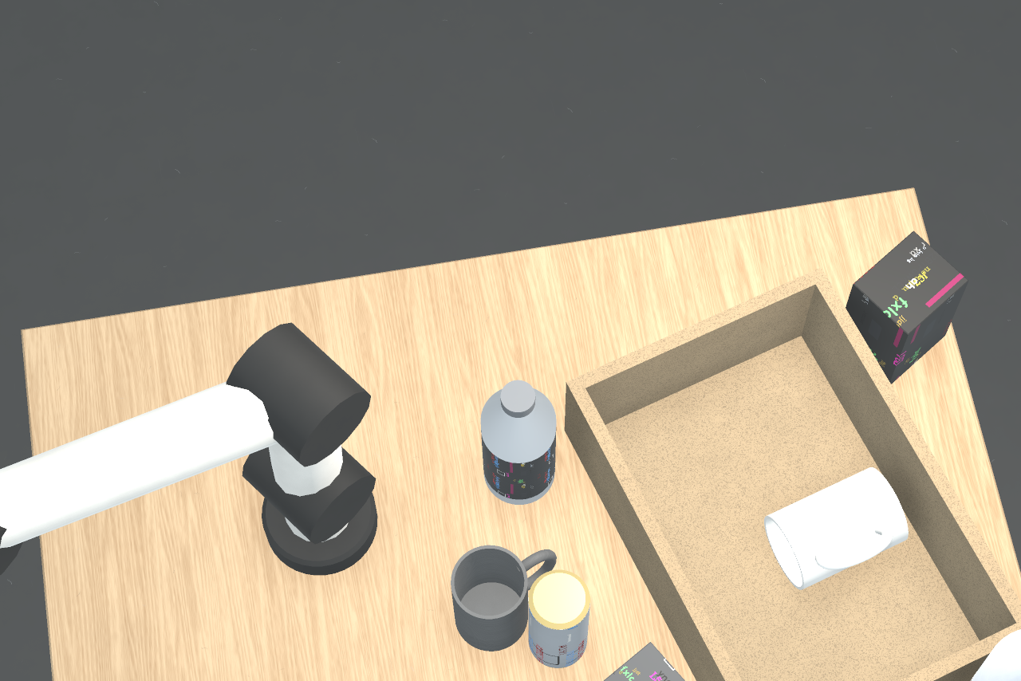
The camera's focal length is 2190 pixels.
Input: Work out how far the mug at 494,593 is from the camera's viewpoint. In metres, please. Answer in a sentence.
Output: The camera is 2.00 metres from the mug at 494,593.
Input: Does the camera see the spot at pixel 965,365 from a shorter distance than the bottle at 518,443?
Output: Nope
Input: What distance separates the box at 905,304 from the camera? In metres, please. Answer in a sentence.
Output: It's about 1.98 metres away.
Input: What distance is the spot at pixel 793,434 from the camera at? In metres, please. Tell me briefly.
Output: 2.06 metres, roughly.
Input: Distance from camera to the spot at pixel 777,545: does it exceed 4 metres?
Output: Nope
